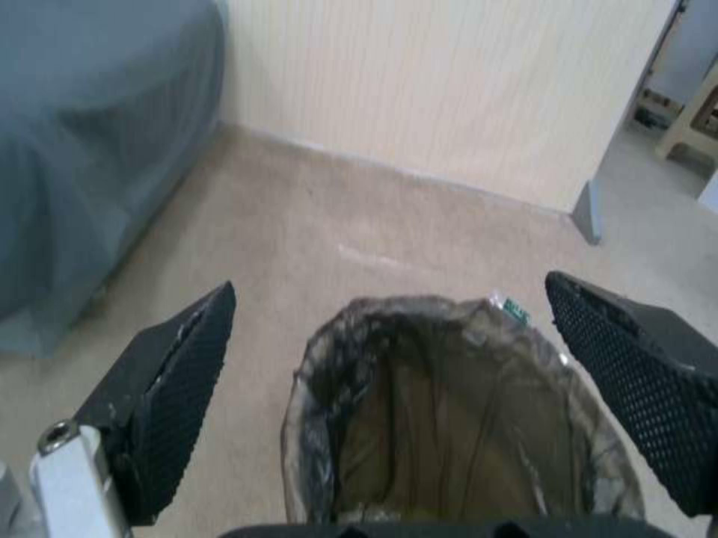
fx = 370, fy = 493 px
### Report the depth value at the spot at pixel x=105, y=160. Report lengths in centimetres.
About 46.3 centimetres.

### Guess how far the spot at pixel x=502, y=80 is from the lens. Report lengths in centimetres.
The spot at pixel x=502, y=80 sits about 106.0 centimetres away.

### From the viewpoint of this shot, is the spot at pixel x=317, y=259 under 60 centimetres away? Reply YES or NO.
NO.

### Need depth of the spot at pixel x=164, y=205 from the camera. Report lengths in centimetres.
I'd estimate 81.3 centimetres.

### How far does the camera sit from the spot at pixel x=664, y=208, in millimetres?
Around 1524 millimetres.

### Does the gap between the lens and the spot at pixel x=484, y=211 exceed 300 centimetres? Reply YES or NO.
NO.

